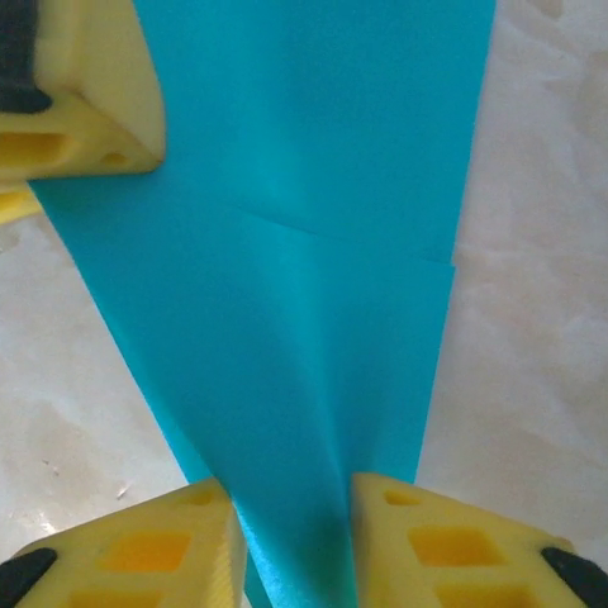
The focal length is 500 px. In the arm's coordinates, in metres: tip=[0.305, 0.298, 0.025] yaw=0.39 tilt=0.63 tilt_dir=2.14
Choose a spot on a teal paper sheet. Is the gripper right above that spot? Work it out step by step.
Teal paper sheet: at (267, 275)
Where the gripper would land: (306, 489)
Gap right in the image ≈ -0.008 m
Gap up in the image ≈ 0.044 m
Image right, in the arm's axes = (cos(yaw), sin(yaw)) = (cos(0.39), sin(0.39)) = (0.925, 0.380)
Image up, in the arm's axes = (-sin(yaw), cos(yaw)) = (-0.380, 0.925)
Move = gap right × image right + gap up × image up = -0.008 × (0.925, 0.380) + 0.044 × (-0.380, 0.925) = (-0.024, 0.038) m
Goal = tip + move = (0.305, 0.298) + (-0.024, 0.038) = (0.281, 0.336) m
Length of the move = √((-0.024)² + 0.038²) = 0.045 m
Lined up (within 0.02 m)? 0.045 ≥ 0.02, so no
